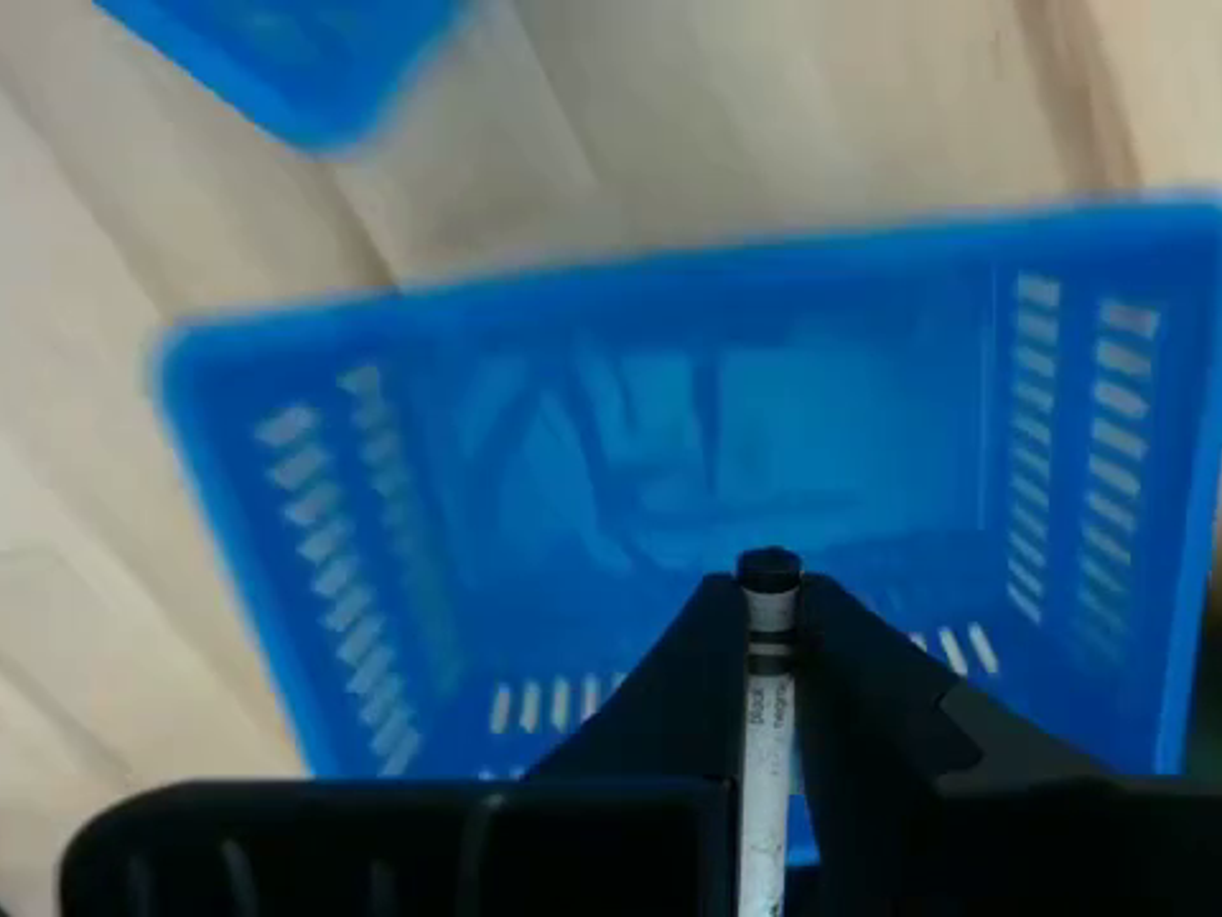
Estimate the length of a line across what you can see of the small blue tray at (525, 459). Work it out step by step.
Real size ≈ 15.3 cm
Edges: (197, 490), (1216, 483)
Size in pixels = √((1216 - 197)² + (490 - 483)²) = 1019 px
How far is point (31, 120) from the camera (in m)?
0.15
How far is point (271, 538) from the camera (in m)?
0.13
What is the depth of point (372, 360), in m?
0.16
